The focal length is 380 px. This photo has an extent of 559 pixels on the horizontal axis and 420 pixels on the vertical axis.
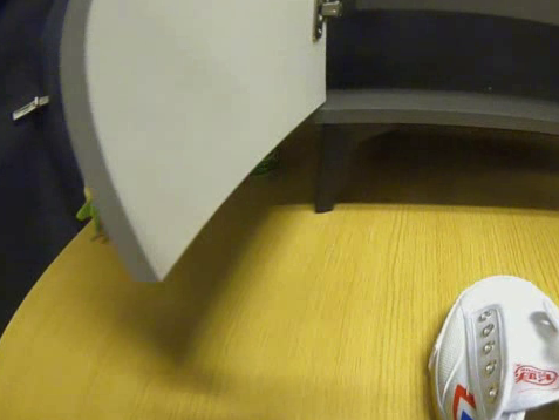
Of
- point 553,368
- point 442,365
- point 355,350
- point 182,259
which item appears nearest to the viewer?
point 553,368

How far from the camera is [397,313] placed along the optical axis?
24.9 centimetres

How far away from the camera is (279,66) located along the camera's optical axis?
22.6 cm

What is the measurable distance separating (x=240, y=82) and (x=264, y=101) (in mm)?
29

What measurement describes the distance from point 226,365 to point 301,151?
346 mm

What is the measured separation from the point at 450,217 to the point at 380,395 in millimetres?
213

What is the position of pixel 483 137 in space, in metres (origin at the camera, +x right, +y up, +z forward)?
(0.288, 0.132, 0.489)

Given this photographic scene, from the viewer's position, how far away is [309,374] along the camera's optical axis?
0.733 feet

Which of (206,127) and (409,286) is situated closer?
(206,127)

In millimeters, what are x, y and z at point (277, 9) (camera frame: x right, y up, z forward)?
(-19, 138, 204)

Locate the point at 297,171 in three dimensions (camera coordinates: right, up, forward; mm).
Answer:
(20, 52, 463)

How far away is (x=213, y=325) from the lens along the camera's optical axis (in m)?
0.28

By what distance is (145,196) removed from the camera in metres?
0.14

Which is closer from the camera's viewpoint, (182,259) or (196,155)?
(196,155)

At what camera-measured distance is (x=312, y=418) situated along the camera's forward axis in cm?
19.6

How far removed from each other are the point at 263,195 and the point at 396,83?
0.20 m

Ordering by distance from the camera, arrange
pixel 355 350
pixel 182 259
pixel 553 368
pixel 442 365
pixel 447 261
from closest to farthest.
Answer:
pixel 553 368 < pixel 442 365 < pixel 355 350 < pixel 447 261 < pixel 182 259

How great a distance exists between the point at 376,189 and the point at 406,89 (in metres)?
0.13

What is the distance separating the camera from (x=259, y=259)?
1.096 ft

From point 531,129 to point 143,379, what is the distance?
372 mm

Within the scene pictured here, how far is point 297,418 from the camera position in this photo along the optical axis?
0.20 meters

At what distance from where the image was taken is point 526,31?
0.39 metres

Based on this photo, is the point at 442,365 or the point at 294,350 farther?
the point at 294,350
